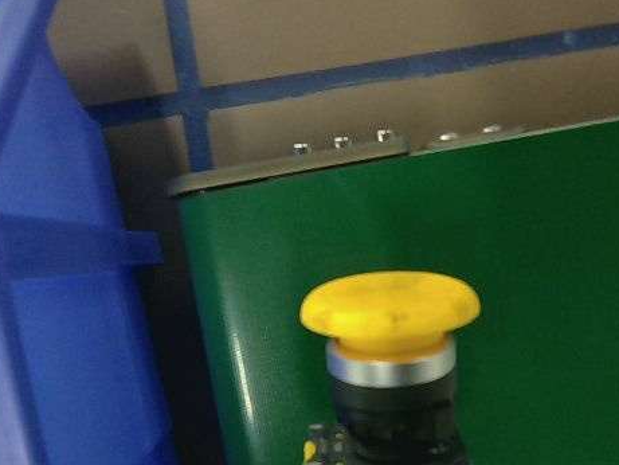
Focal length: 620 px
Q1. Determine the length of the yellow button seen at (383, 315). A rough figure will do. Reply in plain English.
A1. 0.04 m, roughly.

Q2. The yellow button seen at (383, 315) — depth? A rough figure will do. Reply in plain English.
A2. It's about 0.14 m away.

